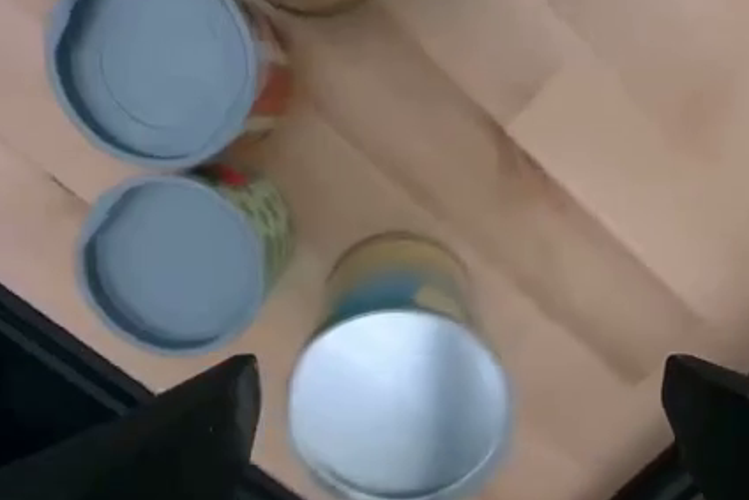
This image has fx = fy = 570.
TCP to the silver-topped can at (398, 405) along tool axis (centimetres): 4.6
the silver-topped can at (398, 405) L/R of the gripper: left
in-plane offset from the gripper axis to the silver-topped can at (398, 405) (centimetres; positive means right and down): (-1.6, 3.7)
